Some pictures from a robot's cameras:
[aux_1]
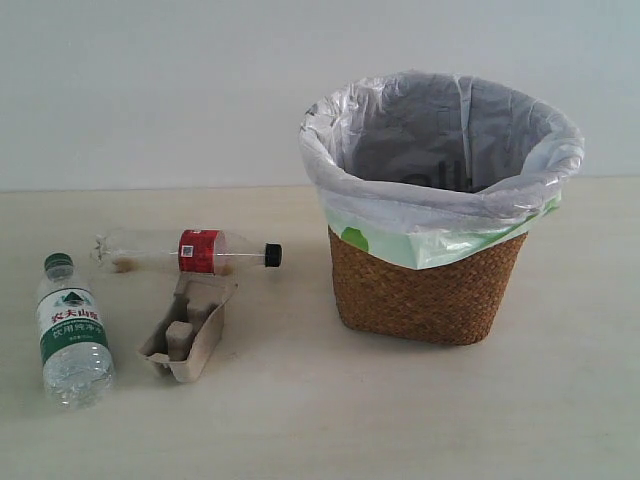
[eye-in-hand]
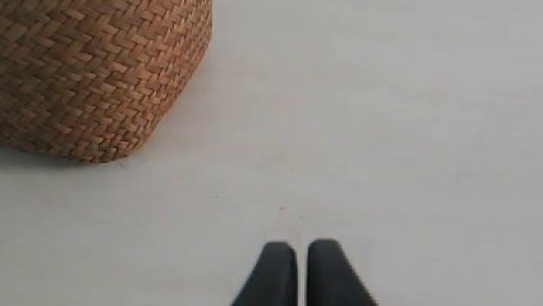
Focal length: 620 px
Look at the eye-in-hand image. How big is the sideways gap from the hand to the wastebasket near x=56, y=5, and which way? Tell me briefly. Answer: About 11.7 cm left, I think.
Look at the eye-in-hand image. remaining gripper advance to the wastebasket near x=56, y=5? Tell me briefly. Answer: 19.9 cm.
